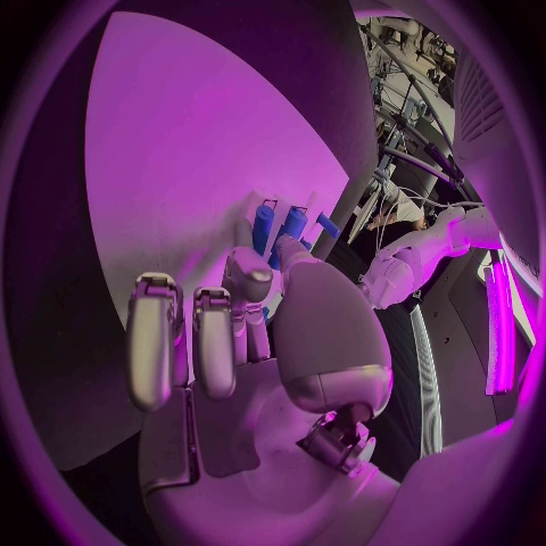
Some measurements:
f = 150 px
the spot at (303, 124) distance to camera	11.3 cm
est. distance the spot at (303, 124) to the spot at (309, 189)	8.1 cm
sensor-to-spot at (211, 251) distance	12.3 cm
the spot at (355, 137) depth value	20.4 cm
foreground pick, the spot at (314, 215) vs the spot at (262, 134)	The spot at (262, 134)
the spot at (309, 189) depth estimate	18.9 cm
sensor-to-spot at (377, 195) distance	129.9 cm
distance from the spot at (314, 215) to the spot at (211, 251)	18.2 cm
